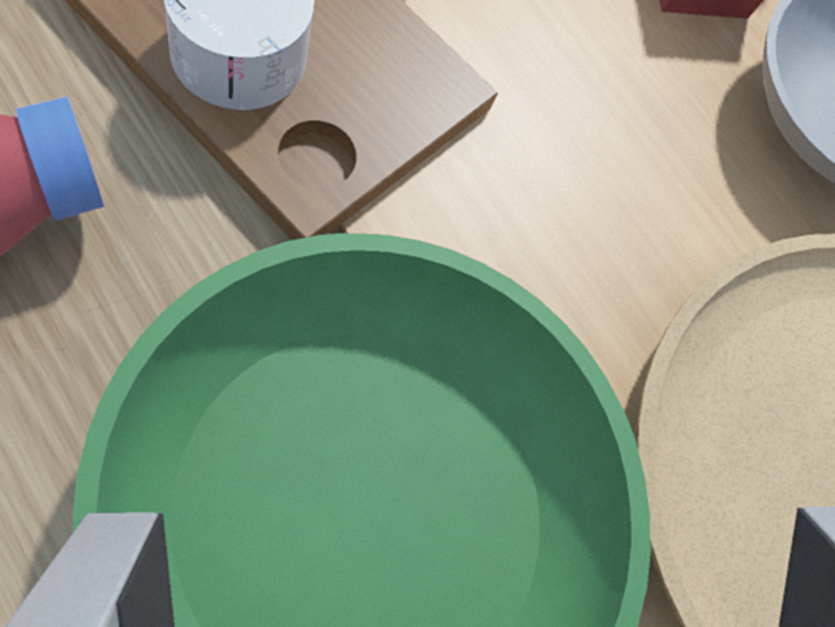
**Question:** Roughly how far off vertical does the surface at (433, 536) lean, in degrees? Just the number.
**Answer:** 90

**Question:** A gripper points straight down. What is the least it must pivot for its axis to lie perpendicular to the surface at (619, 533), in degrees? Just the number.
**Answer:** 82

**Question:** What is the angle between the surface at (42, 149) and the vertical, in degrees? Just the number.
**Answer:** 71

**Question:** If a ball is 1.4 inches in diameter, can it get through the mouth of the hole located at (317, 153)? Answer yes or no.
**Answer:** no

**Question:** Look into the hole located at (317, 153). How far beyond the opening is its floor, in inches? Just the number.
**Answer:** 0.3

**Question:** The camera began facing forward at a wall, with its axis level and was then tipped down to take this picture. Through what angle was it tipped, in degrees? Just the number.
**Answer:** 66

